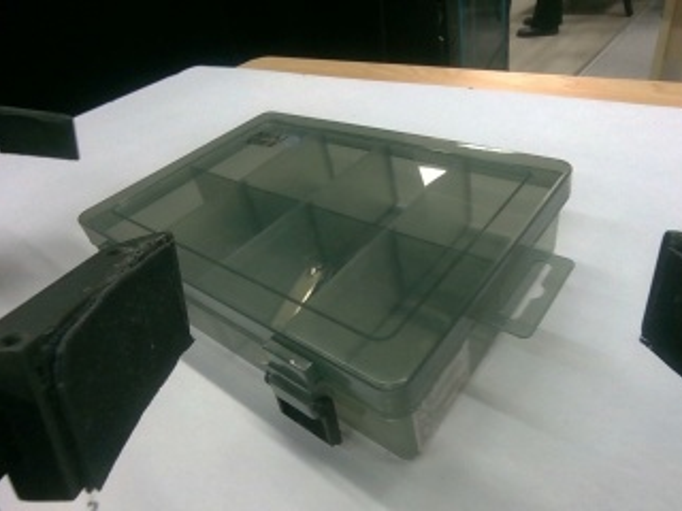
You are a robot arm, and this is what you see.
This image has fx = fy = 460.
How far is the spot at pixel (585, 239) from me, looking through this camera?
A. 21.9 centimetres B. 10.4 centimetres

A

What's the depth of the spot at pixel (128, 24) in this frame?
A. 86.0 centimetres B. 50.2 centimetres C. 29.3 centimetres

A

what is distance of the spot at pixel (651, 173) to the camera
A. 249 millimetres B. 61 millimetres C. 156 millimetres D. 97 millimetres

A

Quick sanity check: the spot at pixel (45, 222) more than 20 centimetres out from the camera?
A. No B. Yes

B

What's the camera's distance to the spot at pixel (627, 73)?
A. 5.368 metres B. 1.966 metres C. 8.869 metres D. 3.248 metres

B

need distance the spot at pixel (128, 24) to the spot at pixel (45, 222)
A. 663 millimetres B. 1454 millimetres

A

